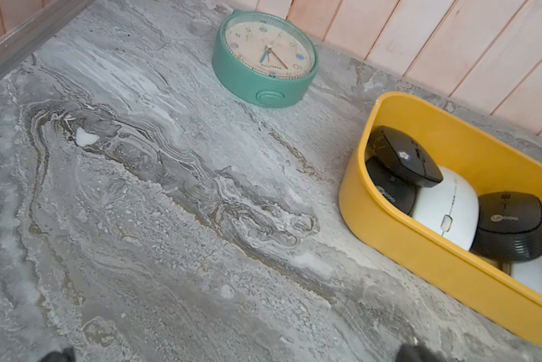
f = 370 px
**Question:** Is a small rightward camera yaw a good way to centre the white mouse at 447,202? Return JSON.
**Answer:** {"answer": "yes"}

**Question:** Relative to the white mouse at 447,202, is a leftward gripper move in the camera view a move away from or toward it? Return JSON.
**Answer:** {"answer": "away from"}

